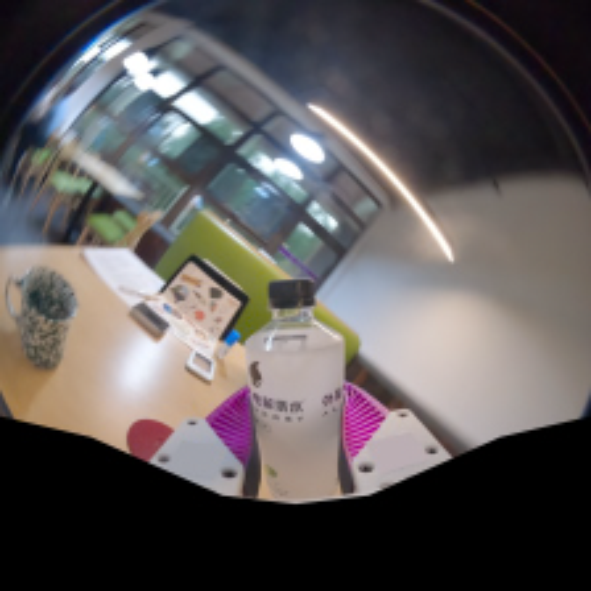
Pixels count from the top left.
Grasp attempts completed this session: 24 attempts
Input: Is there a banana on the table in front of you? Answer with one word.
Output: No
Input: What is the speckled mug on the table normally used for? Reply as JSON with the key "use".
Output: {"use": "holding drinks"}
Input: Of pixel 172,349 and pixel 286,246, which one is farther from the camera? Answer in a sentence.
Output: As for pixel 286,246 and pixel 172,349, the farther away is pixel 286,246.
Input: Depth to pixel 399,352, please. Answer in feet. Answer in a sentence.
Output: Pixel 399,352 has a depth from the camera of 4 ft.
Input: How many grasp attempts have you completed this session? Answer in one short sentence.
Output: I have completed 24 grasp attempts this session.
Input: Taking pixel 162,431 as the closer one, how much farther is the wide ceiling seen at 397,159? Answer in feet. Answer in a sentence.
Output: Behind pixel 162,431, at a greater camera distance, sits the wide ceiling seen at 397,159, by 6 ft.
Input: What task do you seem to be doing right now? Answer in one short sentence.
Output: I seem to be gripping a clear bottle with a black cap to pick it up or move it.
